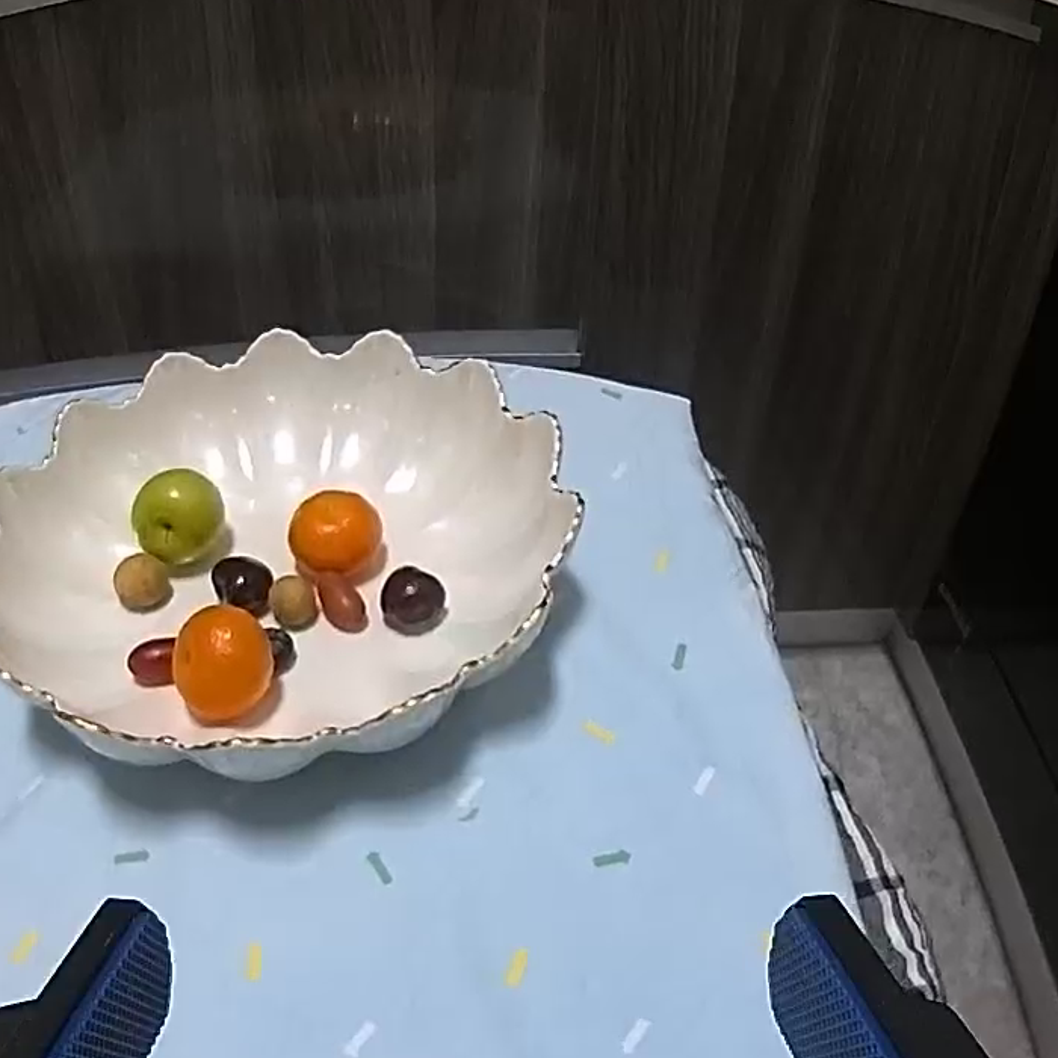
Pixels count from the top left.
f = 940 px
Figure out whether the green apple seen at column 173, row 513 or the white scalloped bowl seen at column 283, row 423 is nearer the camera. green apple
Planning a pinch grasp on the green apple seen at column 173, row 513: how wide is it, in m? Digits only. 0.047
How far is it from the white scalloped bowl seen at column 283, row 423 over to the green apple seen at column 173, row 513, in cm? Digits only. 9.9
